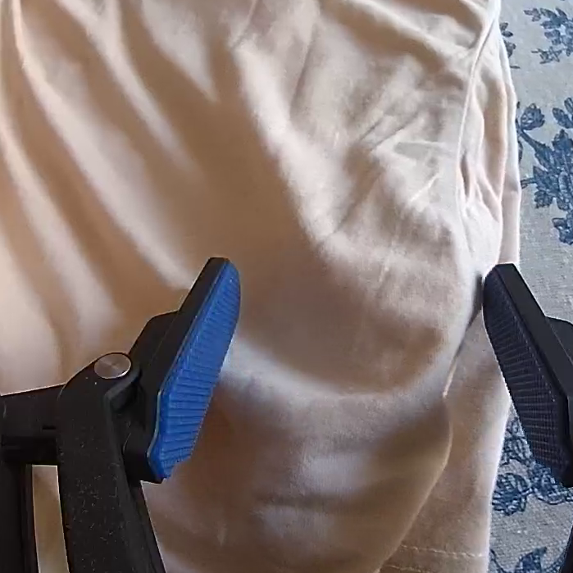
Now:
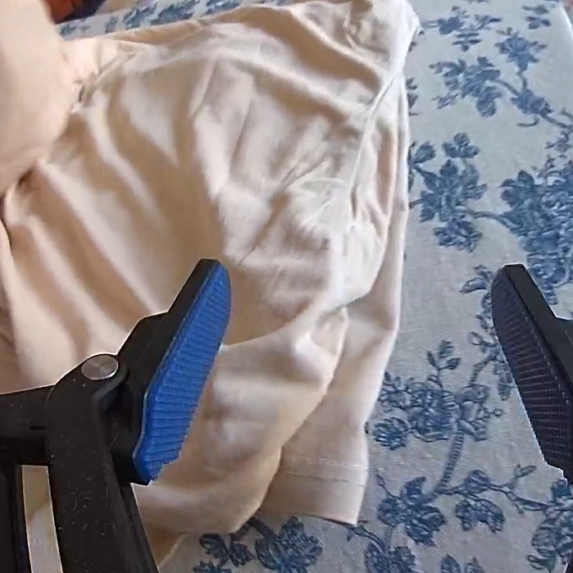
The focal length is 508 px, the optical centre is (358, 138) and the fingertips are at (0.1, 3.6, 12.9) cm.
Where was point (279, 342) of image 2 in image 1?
[390, 373]
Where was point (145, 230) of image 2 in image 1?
[172, 184]
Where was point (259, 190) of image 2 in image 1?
[332, 146]
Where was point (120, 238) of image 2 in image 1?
[134, 191]
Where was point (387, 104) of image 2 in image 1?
[490, 51]
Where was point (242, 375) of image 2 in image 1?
[337, 416]
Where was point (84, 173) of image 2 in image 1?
[85, 99]
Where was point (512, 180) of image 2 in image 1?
out of view
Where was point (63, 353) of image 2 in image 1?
[41, 338]
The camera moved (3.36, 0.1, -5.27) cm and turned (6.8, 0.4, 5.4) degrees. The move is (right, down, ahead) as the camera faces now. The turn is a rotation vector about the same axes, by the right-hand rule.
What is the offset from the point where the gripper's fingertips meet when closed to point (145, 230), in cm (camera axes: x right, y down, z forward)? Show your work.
Match in image 1: (172, 184)
Lens distortion: too large to triangulate
Depth by eye ≈ 20.6 cm
Right of the camera ≈ -9.3 cm
Down from the camera ≈ 4.0 cm
From the fingertips = (right, down, depth) − fingertips = (-9.3, 4.0, 20.6) − (0.1, 3.6, 12.9) = (-9.4, 0.4, 7.7) cm
Is that point where the fingertips would close? no
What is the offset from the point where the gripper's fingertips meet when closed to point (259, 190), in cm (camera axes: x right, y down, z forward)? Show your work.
Match in image 1: (332, 146)
Lens distortion: small
Without the rotation = (332, 146) rotated by (-6.8, -0.4, -5.4) degrees = (332, 209)
Parallax in x = 332 − 259 = 73 px
Pixels from centre = 332 − 358 = -26 px
Depth = (focal length × move right − pixels from centre × move ahead) / parallax = (508 × 3.36 − (-26) × (-5.27)) / 73 = (1706.88 − 137.02) / 73 = 1569.86 / 73 = 21.5 cm
Right of the camera = (x − centre x) × depth / focal length = (259 − 358) × 21.5 / 508 = -4.2 cm
Down from the camera = (y − centre y) × depth / focal length = (190 − 138) × 21.5 / 508 = 2.2 cm
From the fingertips = (right, down, depth) − fingertips = (-4.2, 2.2, 21.5) − (0.1, 3.6, 12.9) = (-4.3, -1.4, 8.6) cm
Is that point where the fingertips would close? no
